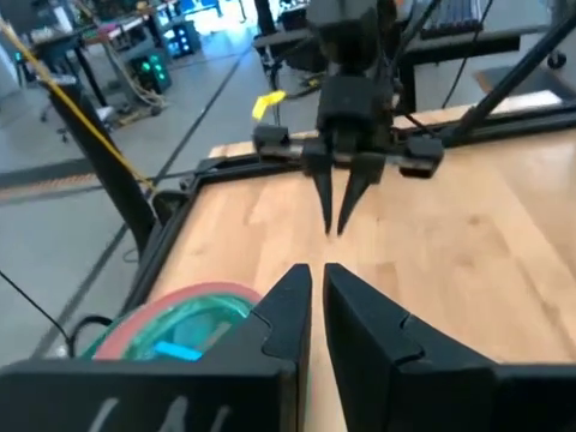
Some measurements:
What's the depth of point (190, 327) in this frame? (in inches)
17.2 inches
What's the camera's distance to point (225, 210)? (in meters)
0.721 meters
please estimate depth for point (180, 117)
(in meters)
4.379 meters
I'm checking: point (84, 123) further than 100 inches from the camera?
No
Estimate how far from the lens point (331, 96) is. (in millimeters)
357 millimeters
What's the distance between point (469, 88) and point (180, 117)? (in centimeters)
295.4 centimeters
